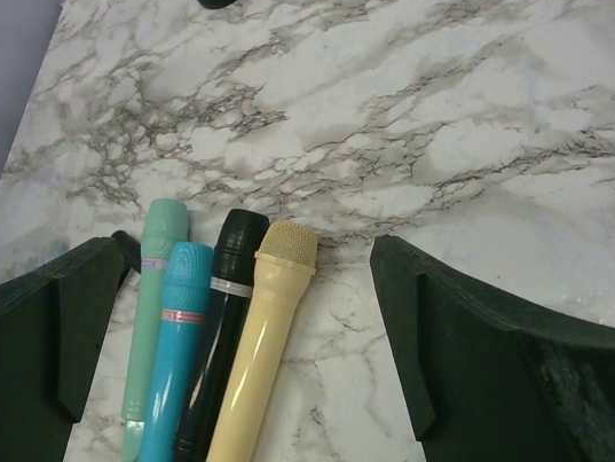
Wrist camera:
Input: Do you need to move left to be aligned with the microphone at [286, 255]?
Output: no
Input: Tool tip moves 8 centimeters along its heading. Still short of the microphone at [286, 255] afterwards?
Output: yes
